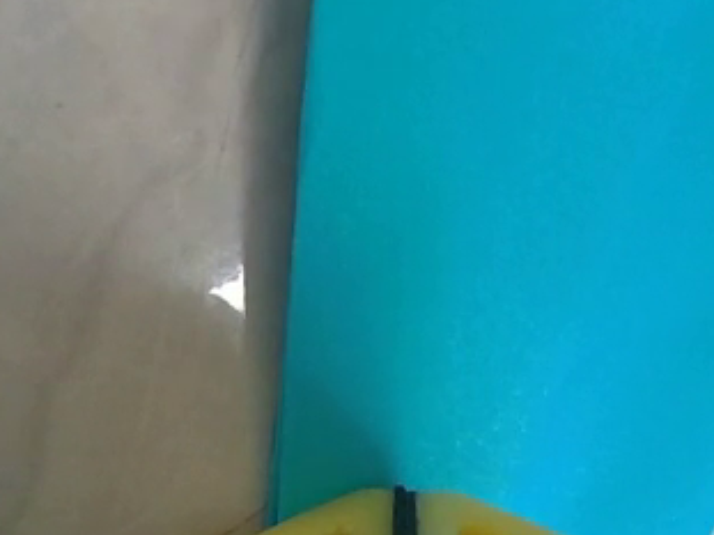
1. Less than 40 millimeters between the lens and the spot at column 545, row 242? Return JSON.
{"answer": false}
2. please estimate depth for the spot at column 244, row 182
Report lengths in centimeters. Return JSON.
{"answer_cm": 7.6}
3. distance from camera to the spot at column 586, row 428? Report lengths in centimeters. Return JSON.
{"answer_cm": 10.9}
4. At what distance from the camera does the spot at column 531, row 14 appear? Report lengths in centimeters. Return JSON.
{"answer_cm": 8.6}
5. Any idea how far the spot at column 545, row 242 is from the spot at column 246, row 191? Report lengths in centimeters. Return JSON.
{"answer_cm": 3.6}
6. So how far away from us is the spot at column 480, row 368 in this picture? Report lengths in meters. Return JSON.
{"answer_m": 0.095}
